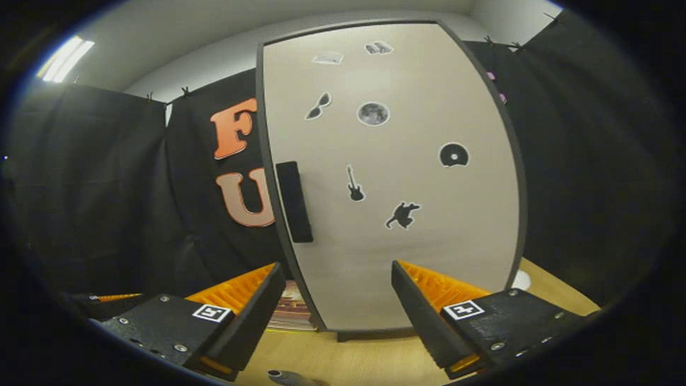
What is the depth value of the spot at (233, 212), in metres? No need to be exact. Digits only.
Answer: 0.89
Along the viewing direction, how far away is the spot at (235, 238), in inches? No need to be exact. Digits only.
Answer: 36
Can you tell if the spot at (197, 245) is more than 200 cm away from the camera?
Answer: no
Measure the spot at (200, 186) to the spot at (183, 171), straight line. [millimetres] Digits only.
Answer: 134
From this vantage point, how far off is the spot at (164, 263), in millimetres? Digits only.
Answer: 960
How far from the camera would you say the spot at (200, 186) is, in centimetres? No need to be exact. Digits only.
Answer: 98
